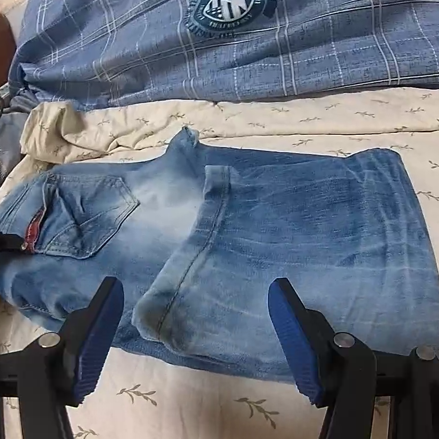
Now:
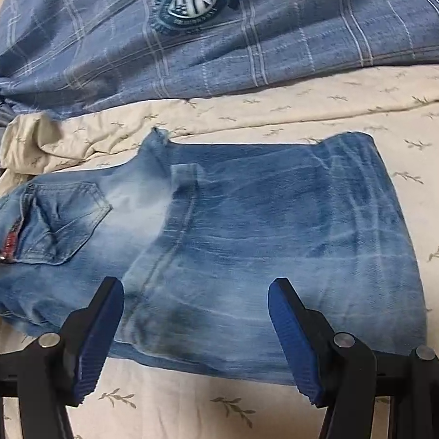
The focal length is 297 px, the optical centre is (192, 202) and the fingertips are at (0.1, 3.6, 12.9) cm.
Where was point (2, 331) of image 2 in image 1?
[14, 321]
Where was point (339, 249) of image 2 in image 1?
[369, 260]
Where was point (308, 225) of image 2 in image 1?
[340, 234]
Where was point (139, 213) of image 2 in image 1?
[169, 211]
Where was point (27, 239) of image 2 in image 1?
[50, 230]
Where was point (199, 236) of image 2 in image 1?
[232, 238]
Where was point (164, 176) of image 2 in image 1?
[194, 176]
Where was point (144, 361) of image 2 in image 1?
[170, 360]
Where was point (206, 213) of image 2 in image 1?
[238, 216]
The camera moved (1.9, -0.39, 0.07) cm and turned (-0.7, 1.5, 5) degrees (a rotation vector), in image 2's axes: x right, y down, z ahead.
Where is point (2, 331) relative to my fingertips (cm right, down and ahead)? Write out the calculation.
In image 1: (14, 321)
Lens distortion: too large to triangulate
Depth by eye ≈ 21.8 cm
Right of the camera ≈ -18.0 cm
Down from the camera ≈ 12.2 cm
Offset = (right, down, depth) − fingertips = (-18.0, 12.2, 21.8) − (0.1, 3.6, 12.9) = (-18.1, 8.6, 8.9) cm
Is that point where the fingertips would close? no
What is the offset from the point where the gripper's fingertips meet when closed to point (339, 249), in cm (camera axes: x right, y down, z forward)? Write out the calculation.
In image 1: (369, 260)
Lens distortion: too large to triangulate
Depth by eye ≈ 15.9 cm
Right of the camera ≈ 8.7 cm
Down from the camera ≈ 2.8 cm
Offset = (right, down, depth) − fingertips = (8.7, 2.8, 15.9) − (0.1, 3.6, 12.9) = (8.6, -0.8, 3.0) cm
Is that point where the fingertips would close? no
